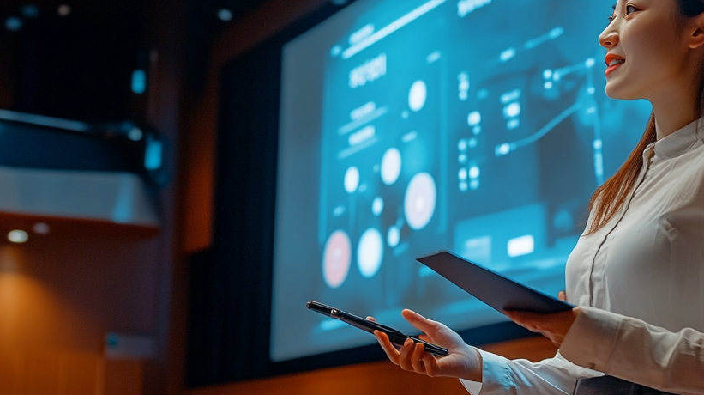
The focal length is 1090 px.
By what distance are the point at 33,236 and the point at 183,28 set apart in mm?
2541

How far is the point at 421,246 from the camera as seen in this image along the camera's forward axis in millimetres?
6952

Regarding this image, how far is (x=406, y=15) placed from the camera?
780 cm

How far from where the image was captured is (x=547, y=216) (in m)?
6.00

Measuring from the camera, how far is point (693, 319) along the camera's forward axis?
1185mm

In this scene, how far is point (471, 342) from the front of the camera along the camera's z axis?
6.87 m

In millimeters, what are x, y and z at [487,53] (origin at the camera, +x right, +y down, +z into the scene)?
(847, -897, 6815)

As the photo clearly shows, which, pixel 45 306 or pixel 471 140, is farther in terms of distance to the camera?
pixel 45 306

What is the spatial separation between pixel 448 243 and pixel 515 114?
89 centimetres

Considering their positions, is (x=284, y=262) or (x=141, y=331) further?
(x=141, y=331)

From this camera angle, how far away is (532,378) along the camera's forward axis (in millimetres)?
1367

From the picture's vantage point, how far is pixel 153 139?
10328 mm

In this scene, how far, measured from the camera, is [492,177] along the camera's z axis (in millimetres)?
6487

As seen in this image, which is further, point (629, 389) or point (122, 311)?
point (122, 311)

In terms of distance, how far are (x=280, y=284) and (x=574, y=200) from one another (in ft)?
11.3

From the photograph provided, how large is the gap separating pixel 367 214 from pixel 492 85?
4.77 feet

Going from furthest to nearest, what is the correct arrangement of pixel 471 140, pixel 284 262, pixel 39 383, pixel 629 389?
pixel 39 383 > pixel 284 262 > pixel 471 140 > pixel 629 389

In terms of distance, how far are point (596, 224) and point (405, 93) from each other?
6132 mm

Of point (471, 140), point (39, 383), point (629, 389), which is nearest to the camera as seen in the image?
point (629, 389)

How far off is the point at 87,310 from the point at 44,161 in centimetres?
156

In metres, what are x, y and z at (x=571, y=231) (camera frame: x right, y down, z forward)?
(1.18, 0.18, 5.85)

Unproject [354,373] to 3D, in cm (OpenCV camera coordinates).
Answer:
(2, 129, 798)

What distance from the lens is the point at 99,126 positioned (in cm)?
1041
